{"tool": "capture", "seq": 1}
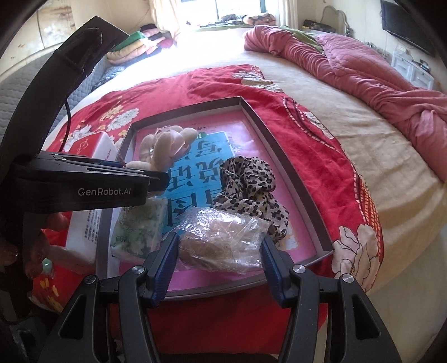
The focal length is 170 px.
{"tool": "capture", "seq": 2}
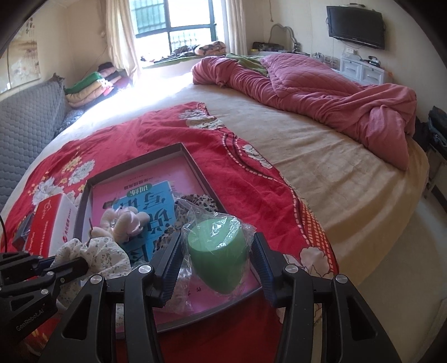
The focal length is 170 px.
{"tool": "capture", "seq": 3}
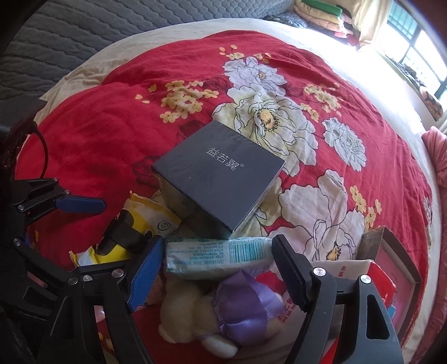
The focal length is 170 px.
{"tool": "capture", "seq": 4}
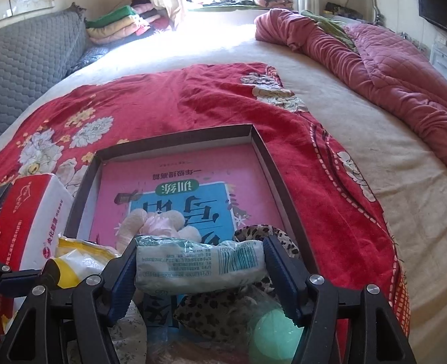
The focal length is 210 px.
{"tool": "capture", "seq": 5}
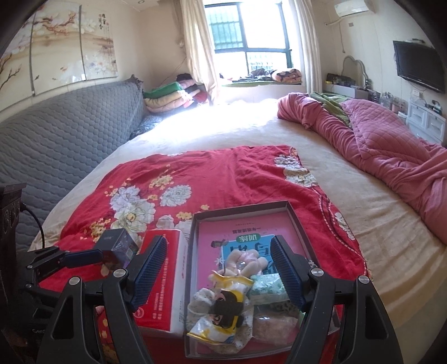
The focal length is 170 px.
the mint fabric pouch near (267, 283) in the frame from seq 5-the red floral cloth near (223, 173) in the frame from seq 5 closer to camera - The mint fabric pouch.
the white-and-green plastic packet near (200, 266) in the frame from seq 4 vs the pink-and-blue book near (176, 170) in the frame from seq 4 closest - The white-and-green plastic packet.
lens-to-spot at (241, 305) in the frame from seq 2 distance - 0.149 metres.
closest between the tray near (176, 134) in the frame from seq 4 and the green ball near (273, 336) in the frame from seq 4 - The green ball.
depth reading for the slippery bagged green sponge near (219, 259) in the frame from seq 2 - 0.098 metres.
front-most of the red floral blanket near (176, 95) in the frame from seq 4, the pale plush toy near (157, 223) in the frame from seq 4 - The pale plush toy.
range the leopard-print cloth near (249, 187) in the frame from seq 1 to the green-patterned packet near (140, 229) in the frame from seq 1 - 0.116 metres.
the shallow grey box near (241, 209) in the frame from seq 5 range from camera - 0.394 metres.
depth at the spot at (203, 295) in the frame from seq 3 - 0.118 metres.
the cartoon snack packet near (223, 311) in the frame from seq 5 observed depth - 0.177 metres.
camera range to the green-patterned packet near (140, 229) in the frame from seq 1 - 0.156 metres.
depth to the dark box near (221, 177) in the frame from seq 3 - 0.115 metres.
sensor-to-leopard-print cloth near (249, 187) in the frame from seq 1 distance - 0.167 metres.
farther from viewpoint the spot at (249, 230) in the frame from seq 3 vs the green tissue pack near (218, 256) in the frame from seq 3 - The spot at (249, 230) in the frame from seq 3.
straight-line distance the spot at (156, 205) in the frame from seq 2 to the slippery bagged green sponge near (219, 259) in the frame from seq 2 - 0.190 metres.
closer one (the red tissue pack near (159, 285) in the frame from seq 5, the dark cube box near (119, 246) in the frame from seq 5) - The red tissue pack.
